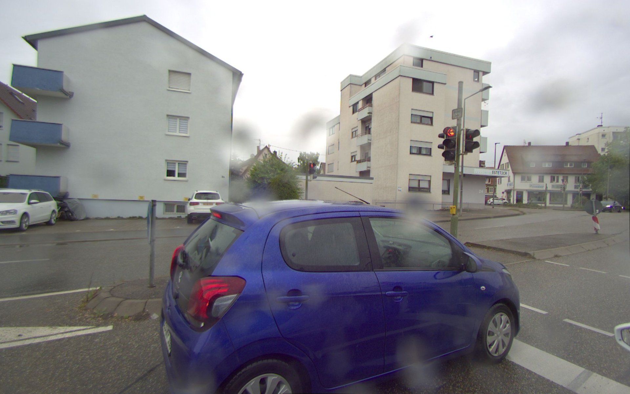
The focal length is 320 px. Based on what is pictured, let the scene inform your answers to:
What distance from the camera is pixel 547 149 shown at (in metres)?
70.0

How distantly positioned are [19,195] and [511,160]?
78358mm

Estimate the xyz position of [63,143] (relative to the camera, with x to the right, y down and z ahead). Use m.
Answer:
(-13.75, -2.89, 17.49)

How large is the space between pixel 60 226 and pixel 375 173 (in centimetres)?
2574

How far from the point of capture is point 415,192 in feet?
98.3

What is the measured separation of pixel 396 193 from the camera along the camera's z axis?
29.4 metres

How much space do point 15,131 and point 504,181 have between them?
75298 millimetres

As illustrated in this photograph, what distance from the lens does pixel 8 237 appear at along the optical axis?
10913 millimetres

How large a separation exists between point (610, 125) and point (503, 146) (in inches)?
791

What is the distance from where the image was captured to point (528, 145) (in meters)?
71.5

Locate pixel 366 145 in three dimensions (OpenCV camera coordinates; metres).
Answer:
(5.37, -5.76, 35.73)

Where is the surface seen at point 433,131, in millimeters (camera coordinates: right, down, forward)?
(11025, -6129, 30527)

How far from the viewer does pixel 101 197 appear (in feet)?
60.8

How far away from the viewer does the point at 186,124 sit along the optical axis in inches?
790

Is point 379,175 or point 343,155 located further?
point 343,155

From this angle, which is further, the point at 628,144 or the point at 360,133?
the point at 628,144

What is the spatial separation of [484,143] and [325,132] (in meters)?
24.4

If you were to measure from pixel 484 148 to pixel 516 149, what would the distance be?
44.8 m

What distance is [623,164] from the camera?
55192 mm

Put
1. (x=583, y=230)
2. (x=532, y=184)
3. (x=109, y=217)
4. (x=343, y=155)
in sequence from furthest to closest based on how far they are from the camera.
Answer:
1. (x=532, y=184)
2. (x=343, y=155)
3. (x=109, y=217)
4. (x=583, y=230)

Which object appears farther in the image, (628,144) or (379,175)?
(628,144)

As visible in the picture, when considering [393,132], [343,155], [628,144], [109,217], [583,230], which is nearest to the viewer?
[583,230]

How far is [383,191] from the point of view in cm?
3105
